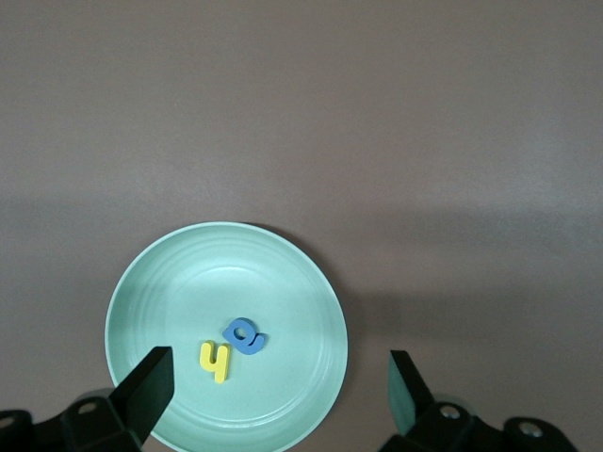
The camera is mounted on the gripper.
blue a-like letter (x, y):
(245, 335)
the spot at pixel (211, 194) depth from viewpoint:
12.4 inches
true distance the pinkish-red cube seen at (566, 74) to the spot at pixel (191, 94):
not found
